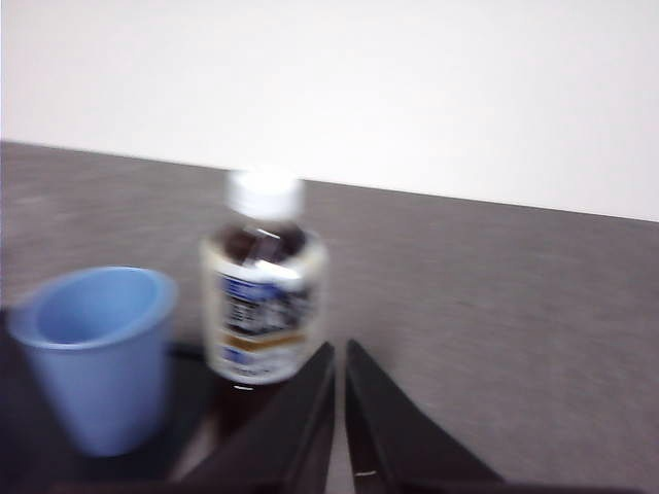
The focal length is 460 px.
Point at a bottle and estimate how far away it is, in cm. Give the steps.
Location: (264, 262)
Edges: (203, 289), (321, 289)
Size in pixels = 321 - 203 = 118 px
Actual size ≈ 6.2 cm
Depth = focal length × actual size / size in pixels = 460 × 6.2 / 118 = 24.2 cm
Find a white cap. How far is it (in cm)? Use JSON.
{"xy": [269, 196], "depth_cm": 22.4}
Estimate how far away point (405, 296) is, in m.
0.500
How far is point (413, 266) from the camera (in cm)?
55.5
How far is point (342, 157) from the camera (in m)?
0.745
